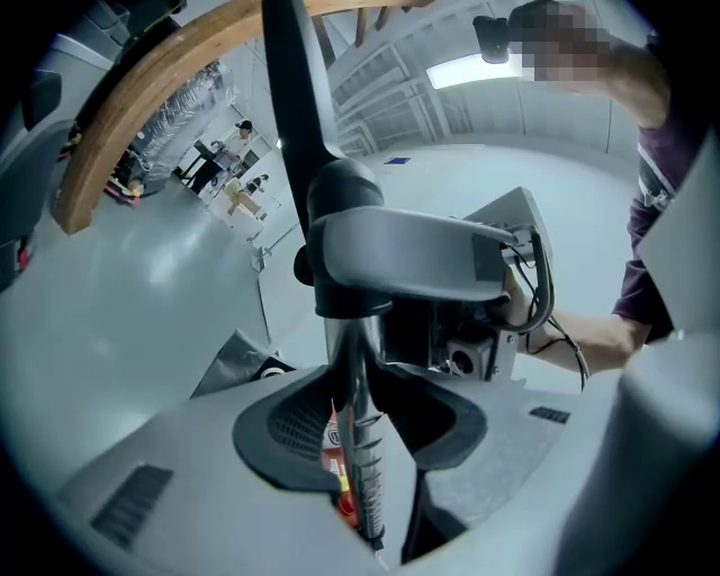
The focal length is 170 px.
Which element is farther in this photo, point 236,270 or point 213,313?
point 236,270

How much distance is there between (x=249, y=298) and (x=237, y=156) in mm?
2393

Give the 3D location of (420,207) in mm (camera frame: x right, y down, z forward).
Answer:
(339, -437, 869)

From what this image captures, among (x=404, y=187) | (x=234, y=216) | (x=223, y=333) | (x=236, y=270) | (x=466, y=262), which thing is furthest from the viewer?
(x=234, y=216)

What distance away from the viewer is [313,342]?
78.4cm

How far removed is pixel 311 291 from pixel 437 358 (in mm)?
923

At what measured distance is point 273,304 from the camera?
1.15m

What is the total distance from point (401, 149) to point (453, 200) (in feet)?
4.51

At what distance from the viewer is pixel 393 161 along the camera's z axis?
1.44m

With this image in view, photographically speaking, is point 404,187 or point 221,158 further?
point 221,158

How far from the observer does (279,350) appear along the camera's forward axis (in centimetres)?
88.5

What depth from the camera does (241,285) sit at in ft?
4.10

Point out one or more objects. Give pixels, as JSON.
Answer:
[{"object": "chrome wand", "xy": [354, 433]}]

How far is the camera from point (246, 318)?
98.5 cm

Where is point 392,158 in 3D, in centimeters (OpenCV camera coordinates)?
(34.0, -133.1, 150.8)

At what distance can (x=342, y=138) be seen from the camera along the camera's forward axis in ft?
7.44

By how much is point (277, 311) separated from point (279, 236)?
1257mm

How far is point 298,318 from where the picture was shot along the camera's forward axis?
3.009 feet
